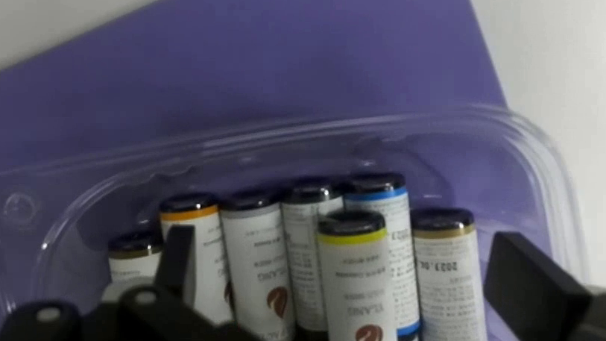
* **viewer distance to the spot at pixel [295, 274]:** 8.4 inches
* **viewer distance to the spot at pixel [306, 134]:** 9.0 inches
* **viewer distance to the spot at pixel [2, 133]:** 8.8 inches
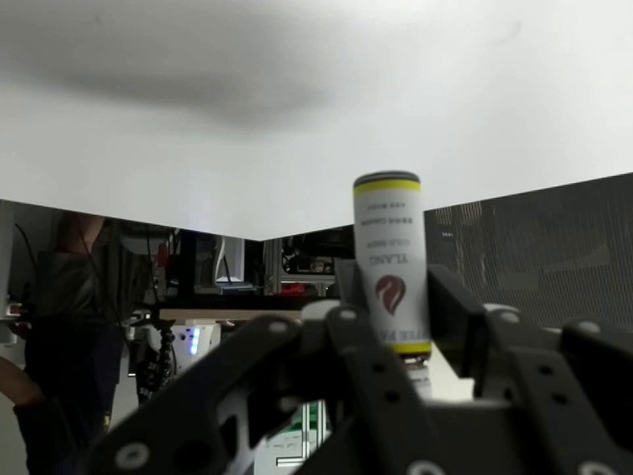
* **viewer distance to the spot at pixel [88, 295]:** 69.7 inches
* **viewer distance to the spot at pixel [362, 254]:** 6.3 inches
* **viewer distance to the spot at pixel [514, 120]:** 8.8 inches
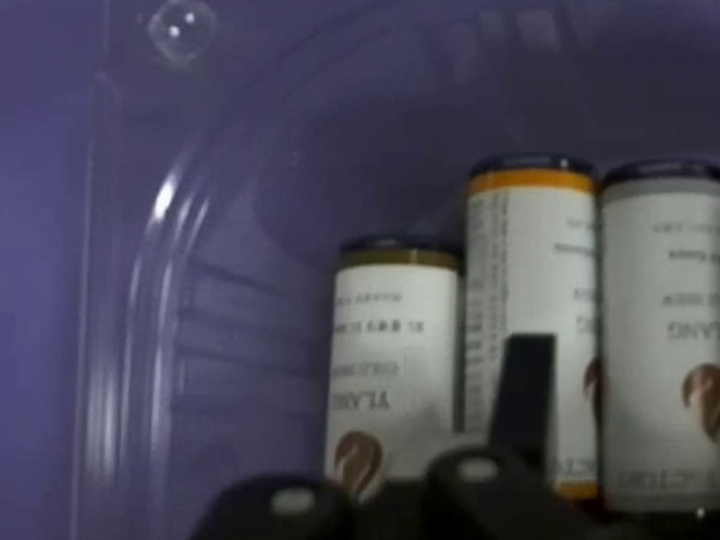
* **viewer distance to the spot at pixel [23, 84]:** 10.0 inches
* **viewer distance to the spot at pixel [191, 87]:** 9.6 inches
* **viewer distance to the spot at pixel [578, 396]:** 7.3 inches
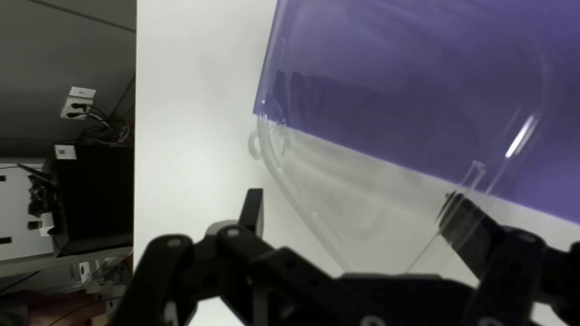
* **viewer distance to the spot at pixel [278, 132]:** 10.7 inches
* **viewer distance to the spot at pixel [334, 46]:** 9.3 inches
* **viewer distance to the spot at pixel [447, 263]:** 7.4 inches
